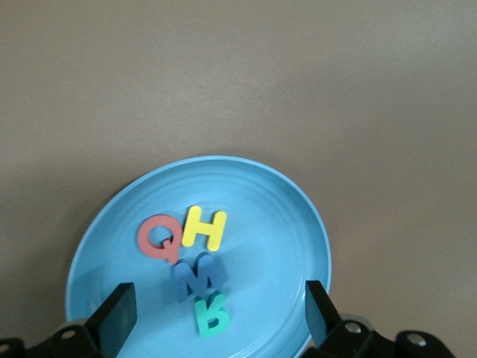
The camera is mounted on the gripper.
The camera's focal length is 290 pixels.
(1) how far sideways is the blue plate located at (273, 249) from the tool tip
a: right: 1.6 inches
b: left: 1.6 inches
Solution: a
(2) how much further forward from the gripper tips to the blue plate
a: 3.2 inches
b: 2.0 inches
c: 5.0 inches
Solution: a
